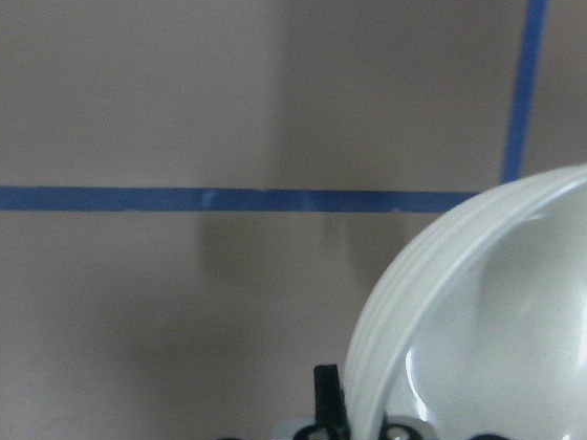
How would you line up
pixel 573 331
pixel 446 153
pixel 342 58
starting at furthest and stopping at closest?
1. pixel 446 153
2. pixel 342 58
3. pixel 573 331

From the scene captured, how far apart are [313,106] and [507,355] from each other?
0.440 feet

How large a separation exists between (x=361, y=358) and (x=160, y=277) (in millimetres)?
120

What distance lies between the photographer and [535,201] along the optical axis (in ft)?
0.39

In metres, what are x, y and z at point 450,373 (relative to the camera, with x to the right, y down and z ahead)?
(0.063, 0.062, 0.194)

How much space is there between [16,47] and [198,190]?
0.09 m

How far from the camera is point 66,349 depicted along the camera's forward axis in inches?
8.55

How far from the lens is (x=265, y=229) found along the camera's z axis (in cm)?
22.7

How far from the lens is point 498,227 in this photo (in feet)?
0.38

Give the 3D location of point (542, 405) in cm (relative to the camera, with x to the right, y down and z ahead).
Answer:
(9.9, 7.4, 18.9)

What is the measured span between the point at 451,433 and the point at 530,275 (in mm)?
70

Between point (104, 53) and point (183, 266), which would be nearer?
point (104, 53)

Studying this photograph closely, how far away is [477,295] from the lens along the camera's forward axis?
0.626 ft

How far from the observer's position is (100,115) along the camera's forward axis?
0.20 metres

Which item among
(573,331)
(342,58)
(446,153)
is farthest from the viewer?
(446,153)

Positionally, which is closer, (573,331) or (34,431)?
(573,331)

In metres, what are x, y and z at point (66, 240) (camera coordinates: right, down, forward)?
(-0.096, 0.009, 0.208)

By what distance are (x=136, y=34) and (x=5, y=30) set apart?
0.05 meters

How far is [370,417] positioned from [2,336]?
0.17 metres

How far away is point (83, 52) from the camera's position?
19.9cm

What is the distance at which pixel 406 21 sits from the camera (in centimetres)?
22.1

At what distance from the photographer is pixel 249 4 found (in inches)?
8.08

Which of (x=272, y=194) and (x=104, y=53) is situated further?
(x=272, y=194)
